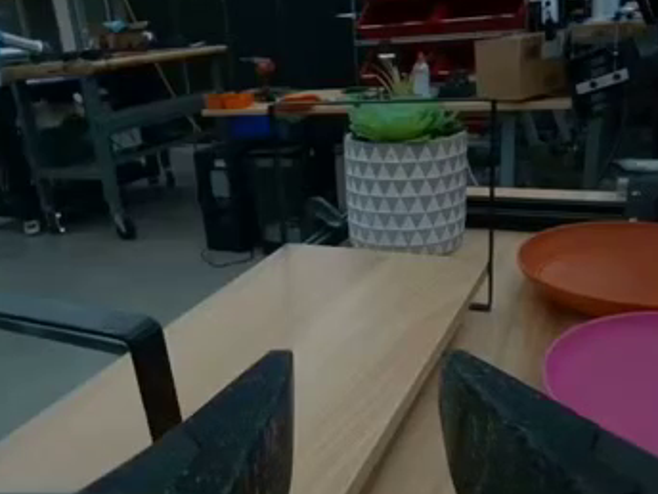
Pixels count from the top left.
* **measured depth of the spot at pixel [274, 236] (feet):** 10.8
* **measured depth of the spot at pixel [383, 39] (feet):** 11.4
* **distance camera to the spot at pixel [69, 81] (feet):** 12.8
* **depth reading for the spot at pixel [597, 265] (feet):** 2.0
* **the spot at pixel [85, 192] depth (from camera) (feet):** 14.1
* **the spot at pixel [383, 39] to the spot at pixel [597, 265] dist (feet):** 10.1
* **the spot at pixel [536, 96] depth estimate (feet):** 8.4
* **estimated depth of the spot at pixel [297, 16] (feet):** 13.9
